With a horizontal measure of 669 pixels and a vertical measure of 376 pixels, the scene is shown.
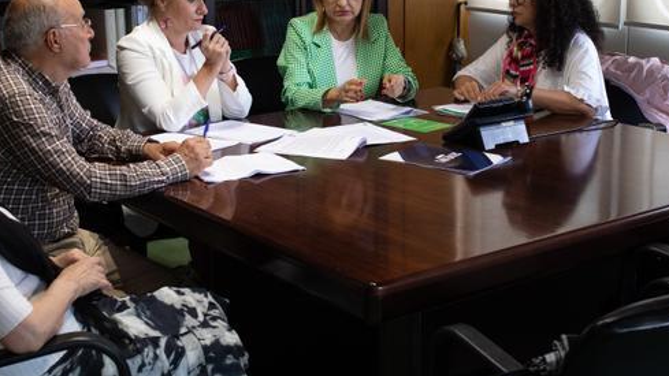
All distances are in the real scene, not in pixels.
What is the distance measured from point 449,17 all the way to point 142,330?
3622 millimetres

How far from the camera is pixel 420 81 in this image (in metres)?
5.39

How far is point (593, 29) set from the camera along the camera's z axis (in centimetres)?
362

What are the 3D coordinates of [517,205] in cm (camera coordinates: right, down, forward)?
(41, 4, 237)

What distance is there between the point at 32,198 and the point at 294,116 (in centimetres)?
108

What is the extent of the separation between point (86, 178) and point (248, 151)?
0.58m

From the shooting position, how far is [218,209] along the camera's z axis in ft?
7.82

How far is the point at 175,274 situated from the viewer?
273cm

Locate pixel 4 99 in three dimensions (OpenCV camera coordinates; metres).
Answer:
(-0.77, -0.21, 2.51)

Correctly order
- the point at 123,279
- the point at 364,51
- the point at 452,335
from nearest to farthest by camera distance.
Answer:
the point at 452,335 → the point at 123,279 → the point at 364,51

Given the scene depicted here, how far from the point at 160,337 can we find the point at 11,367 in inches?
12.2

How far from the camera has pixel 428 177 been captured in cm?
264

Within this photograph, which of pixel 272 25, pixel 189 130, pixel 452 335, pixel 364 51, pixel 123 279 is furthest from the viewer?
pixel 272 25

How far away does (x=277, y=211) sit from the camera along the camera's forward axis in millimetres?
2357

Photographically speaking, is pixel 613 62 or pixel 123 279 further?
pixel 613 62

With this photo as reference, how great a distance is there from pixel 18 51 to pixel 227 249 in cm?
78

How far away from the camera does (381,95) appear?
3874 millimetres

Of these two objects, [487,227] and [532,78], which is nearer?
[487,227]

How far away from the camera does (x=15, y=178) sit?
260 centimetres

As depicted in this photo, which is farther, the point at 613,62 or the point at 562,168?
the point at 613,62

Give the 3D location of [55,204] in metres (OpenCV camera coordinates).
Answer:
(-0.70, 0.04, 2.68)

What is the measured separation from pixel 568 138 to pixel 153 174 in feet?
4.01

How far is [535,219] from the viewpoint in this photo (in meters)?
2.27
